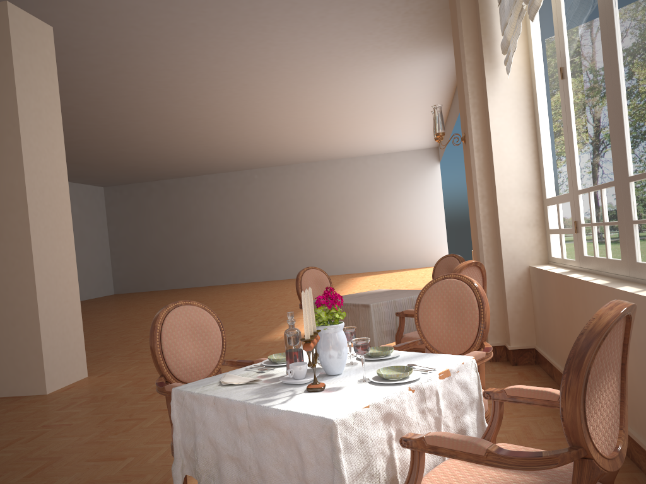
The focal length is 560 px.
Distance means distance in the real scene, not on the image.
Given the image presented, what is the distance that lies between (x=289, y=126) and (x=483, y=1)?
30.3 feet

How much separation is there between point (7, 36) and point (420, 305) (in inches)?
183

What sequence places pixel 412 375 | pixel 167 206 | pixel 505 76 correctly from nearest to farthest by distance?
pixel 412 375 → pixel 505 76 → pixel 167 206

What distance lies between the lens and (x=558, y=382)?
3.86 meters

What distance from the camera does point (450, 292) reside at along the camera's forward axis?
8.68ft

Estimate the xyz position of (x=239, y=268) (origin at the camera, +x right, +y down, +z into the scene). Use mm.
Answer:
(-2991, 716, 20015)

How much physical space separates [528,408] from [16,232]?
15.0 ft

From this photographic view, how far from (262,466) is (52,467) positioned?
2.18 metres

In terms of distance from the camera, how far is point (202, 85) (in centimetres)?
947

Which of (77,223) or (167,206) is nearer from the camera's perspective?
(77,223)

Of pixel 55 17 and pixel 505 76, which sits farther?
pixel 55 17

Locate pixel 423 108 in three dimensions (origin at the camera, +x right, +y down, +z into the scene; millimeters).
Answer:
(2311, -3221, 12847)

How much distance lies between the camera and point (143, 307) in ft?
44.5

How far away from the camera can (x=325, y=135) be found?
14963mm

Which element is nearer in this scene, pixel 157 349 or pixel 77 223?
pixel 157 349

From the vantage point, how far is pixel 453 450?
4.54 ft

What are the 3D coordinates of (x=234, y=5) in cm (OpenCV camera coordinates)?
(-103, -284, 652)

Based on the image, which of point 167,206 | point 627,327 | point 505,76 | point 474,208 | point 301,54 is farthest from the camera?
point 167,206

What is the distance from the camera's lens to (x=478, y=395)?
2002 millimetres

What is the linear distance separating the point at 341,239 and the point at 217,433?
57.9ft

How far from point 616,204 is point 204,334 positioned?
7.21 feet

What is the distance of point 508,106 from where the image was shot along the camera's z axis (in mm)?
4481

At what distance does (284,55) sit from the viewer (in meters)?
8.40
